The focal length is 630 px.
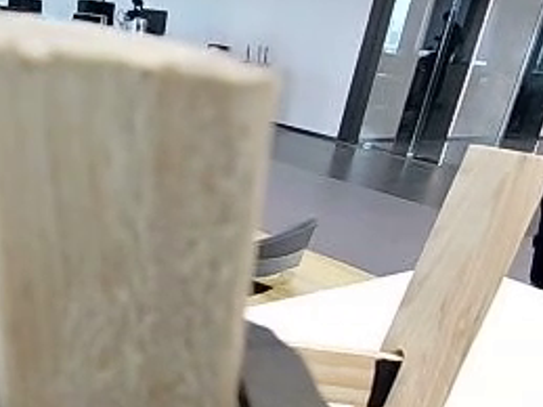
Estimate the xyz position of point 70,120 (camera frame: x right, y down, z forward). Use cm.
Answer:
(-1.7, -0.7, 5.2)

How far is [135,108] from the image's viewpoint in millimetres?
54

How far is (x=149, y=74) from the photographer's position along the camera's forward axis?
0.053 meters

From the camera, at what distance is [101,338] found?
57 mm

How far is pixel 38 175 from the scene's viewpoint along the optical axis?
0.053 m

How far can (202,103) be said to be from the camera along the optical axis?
0.181 ft

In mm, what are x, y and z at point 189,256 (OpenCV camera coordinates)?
(-7, 5, 57)

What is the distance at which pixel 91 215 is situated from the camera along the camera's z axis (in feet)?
0.178

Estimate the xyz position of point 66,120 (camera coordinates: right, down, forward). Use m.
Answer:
(-0.017, -0.007, 0.052)

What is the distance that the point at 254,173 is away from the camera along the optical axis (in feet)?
0.192

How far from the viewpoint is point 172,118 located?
2.15 inches

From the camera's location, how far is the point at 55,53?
0.051m
